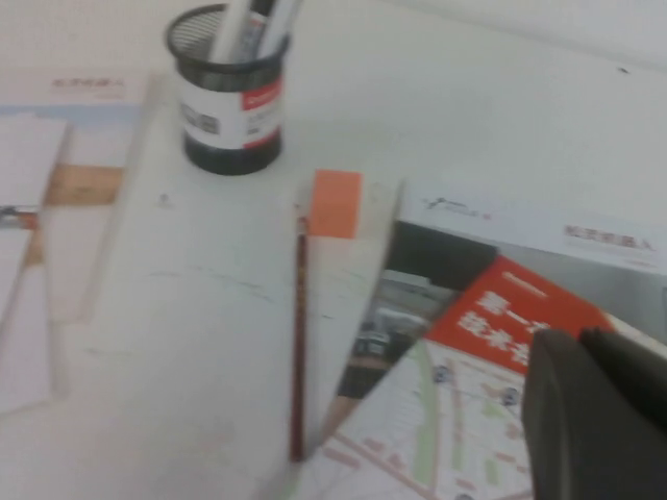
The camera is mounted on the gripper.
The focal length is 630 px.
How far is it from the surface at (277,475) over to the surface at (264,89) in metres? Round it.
0.28
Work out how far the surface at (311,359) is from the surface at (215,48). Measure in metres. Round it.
0.24
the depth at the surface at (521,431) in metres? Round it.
0.36
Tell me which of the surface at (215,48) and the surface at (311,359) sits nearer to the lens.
surface at (311,359)
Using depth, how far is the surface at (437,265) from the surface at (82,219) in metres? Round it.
0.27
